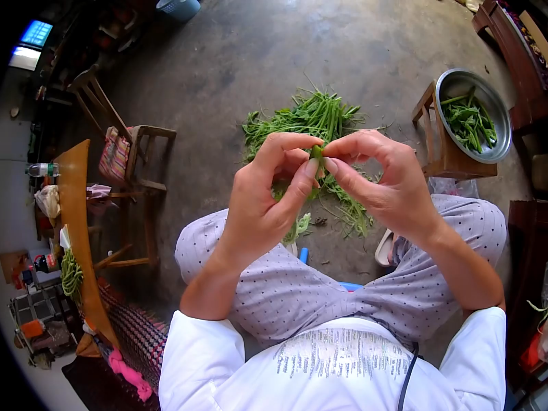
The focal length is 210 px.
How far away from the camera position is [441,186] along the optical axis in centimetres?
57.4

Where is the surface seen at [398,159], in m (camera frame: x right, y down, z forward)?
(0.098, -0.037, 0.144)

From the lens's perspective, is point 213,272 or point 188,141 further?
point 188,141

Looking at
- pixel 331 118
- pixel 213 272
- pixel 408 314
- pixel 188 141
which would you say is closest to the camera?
pixel 213 272

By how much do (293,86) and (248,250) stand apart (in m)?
0.816

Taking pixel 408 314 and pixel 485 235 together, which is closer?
pixel 485 235

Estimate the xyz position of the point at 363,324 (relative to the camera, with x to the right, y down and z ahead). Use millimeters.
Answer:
(177, 247, 353)

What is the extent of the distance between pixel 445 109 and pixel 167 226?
1.336 metres

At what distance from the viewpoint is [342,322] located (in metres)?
0.363

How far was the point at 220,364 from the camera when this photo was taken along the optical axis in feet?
0.690

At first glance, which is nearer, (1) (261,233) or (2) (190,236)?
(1) (261,233)

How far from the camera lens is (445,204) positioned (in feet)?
1.249

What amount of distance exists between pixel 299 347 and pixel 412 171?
0.264 m

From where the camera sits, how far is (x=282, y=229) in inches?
7.20

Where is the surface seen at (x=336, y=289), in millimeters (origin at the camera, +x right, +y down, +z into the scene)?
(153, 209, 480)

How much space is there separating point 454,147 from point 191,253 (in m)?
0.631

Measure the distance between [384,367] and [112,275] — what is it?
1717 millimetres

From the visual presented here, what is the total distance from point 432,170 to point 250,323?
0.646 meters

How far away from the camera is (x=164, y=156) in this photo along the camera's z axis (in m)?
1.055

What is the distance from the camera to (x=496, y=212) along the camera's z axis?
193 millimetres

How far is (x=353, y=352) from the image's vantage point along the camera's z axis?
0.227 meters

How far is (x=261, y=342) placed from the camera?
1.413 ft

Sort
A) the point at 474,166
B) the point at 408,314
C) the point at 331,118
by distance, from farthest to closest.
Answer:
the point at 331,118
the point at 474,166
the point at 408,314
